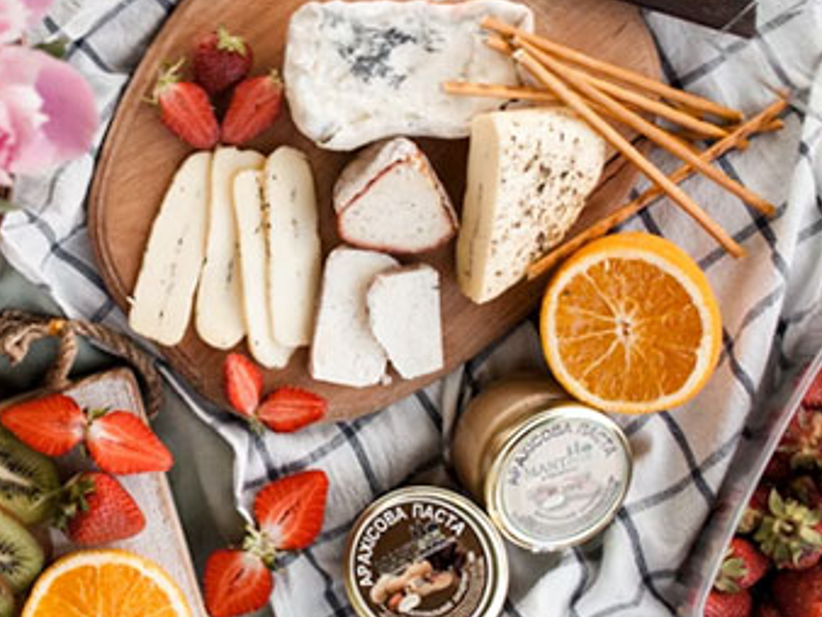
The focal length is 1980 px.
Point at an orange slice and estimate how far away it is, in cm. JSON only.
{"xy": [631, 324], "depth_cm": 81.8}
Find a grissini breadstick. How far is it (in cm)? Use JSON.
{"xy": [652, 193], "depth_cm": 84.5}
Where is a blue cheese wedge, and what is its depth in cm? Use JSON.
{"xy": [392, 66], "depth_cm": 81.3}
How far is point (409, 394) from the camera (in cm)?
86.3
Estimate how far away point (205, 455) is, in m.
0.868
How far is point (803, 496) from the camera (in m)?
0.834
